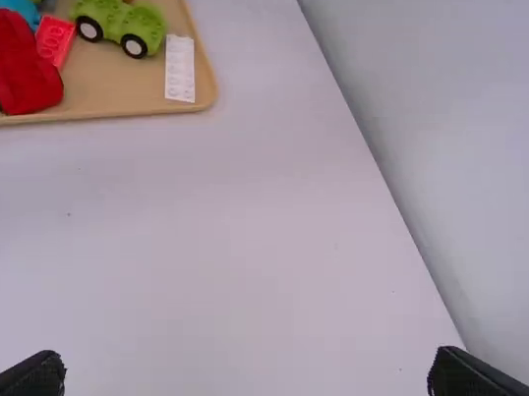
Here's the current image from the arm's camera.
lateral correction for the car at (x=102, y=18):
Left
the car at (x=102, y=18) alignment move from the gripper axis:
Left 15.3 centimeters, up 9.7 centimeters
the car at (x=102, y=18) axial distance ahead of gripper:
38.5 centimeters
